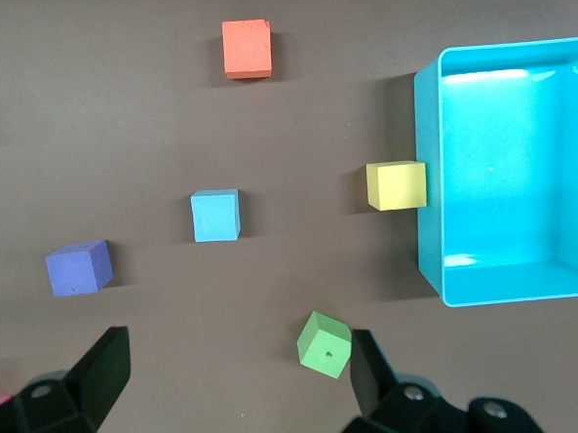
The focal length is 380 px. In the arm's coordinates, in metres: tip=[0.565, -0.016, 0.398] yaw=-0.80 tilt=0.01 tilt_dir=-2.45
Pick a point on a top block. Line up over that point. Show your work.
Top block: pixel (245, 37)
Spot straight below the gripper: (258, 205)
Offset right in the picture ≈ -0.012 m
Offset up in the picture ≈ 0.223 m
Picture right, in the arm's axes = (cos(yaw), sin(yaw)) = (cos(-0.80), sin(-0.80)) = (0.697, -0.717)
Picture up, in the arm's axes = (-sin(yaw), cos(yaw)) = (0.717, 0.697)
Move = offset right × picture right + offset up × picture up = -0.012 × (0.697, -0.717) + 0.223 × (0.717, 0.697) = (0.152, 0.164) m
Goal = tip + move = (0.565, -0.016) + (0.152, 0.164) = (0.717, 0.148) m
Distance to move = √(0.152² + 0.164²) = 0.224 m
Lined up before moving (within 0.02 m)? 0.224 ≥ 0.02, so no
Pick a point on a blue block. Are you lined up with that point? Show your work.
Blue block: pixel (78, 267)
Spot straight below the gripper: (258, 205)
Offset right in the picture ≈ -0.249 m
Offset up in the picture ≈ -0.073 m
Picture right, in the arm's axes = (cos(yaw), sin(yaw)) = (cos(-0.80), sin(-0.80)) = (0.697, -0.717)
Picture up, in the arm's axes = (-sin(yaw), cos(yaw)) = (0.717, 0.697)
Move = offset right × picture right + offset up × picture up = -0.249 × (0.697, -0.717) + (-0.073) × (0.717, 0.697) = (-0.226, 0.128) m
Goal = tip + move = (0.565, -0.016) + (-0.226, 0.128) = (0.339, 0.112) m
Distance to move = √((-0.226)² + 0.128²) = 0.260 m
Lined up (within 0.02 m)? 0.260 ≥ 0.02, so no
